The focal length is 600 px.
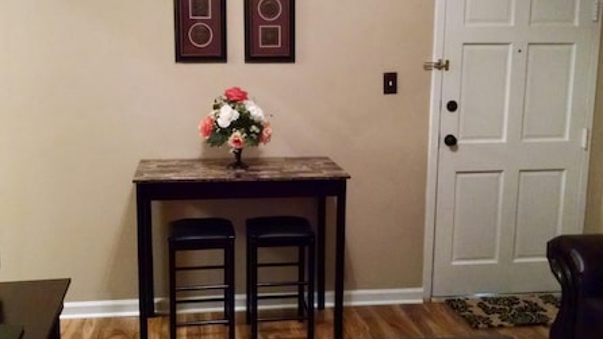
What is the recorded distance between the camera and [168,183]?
2.79 metres

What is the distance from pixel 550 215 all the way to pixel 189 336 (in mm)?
2261

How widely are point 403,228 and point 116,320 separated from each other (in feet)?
5.68

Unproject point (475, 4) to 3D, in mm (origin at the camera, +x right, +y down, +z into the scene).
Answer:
(972, -926, 3392)

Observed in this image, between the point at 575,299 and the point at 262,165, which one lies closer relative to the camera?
the point at 575,299

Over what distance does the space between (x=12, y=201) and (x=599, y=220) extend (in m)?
3.46

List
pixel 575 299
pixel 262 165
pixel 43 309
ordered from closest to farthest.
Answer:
pixel 43 309, pixel 575 299, pixel 262 165

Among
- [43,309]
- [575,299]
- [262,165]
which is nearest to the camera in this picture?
[43,309]

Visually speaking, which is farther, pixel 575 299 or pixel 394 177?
pixel 394 177

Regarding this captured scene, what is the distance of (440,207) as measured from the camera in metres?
3.59

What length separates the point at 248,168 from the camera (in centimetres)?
304

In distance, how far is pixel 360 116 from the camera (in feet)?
11.2

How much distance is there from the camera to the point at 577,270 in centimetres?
253

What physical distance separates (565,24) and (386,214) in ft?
4.94

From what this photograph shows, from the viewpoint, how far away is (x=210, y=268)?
121 inches

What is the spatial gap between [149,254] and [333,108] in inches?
50.7

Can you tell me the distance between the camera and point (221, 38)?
319 cm

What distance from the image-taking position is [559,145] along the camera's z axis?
3.65 m

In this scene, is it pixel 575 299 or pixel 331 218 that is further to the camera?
pixel 331 218

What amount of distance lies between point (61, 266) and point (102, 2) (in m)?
1.47

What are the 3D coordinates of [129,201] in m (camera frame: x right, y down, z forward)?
(-0.96, 0.18, 3.28)

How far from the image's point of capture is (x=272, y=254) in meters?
3.46

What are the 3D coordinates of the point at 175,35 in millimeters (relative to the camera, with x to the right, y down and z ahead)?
(-676, -716, 3152)
